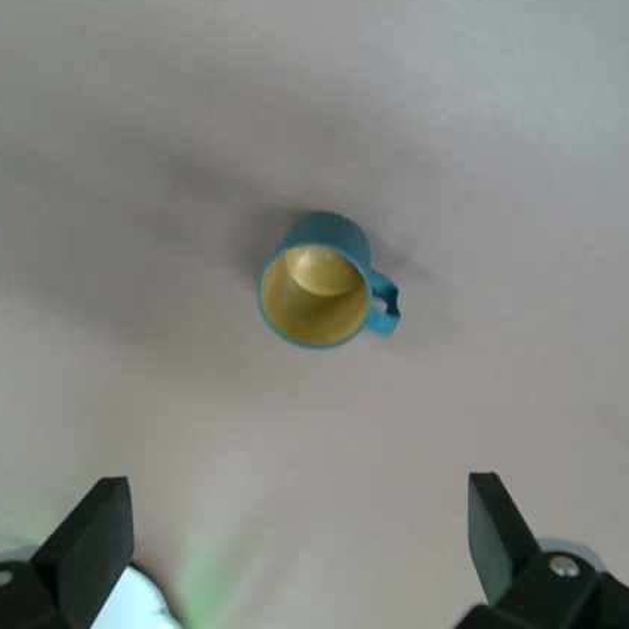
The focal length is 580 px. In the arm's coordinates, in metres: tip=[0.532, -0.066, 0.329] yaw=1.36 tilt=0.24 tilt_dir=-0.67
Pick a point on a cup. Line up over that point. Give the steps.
Cup: pixel (320, 284)
Spot straight below the gripper: (363, 219)
Error right in the picture ≈ -0.036 m
Error up in the picture ≈ -0.056 m
Picture right, in the arm's axes = (cos(yaw), sin(yaw)) = (cos(1.36), sin(1.36)) = (0.209, 0.978)
Picture up, in the arm's axes = (-sin(yaw), cos(yaw)) = (-0.978, 0.209)
Move = error right × picture right + error up × picture up = -0.036 × (0.209, 0.978) + (-0.056) × (-0.978, 0.209) = (0.047, -0.047) m
Goal = tip + move = (0.532, -0.066) + (0.047, -0.047) = (0.579, -0.113) m
Distance to move = √(0.047² + (-0.047)²) = 0.066 m
Lined up already (within 0.02 m)? 0.066 ≥ 0.02, so no
